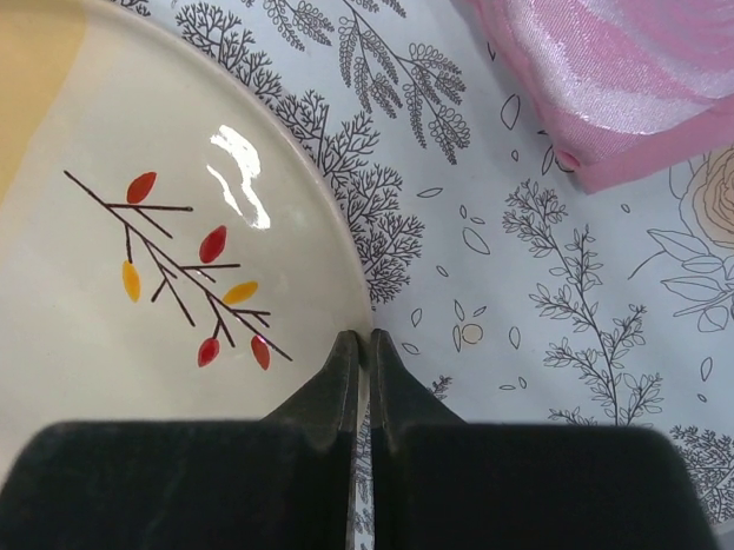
Along the optical axis, what's the offset from pixel 582,65 to pixel 503,357? (Unit: cm)
Answer:
6.0
For pixel 514,384 and pixel 654,192, which is farther from the camera?
Answer:
pixel 514,384
How far back from the lens is pixel 288,382? (Unit: cm)
Answer:
16.4
Checking: how far is pixel 448,309 from my camera right now? (Unit: cm)
Answer:
15.3
What is the Euclidean distance between pixel 448,309 and pixel 527,254? (Unit: cm)
Answer:
3.0
Compute the depth of pixel 527,254 in camera coordinates. (Unit: cm)
Answer:
14.3
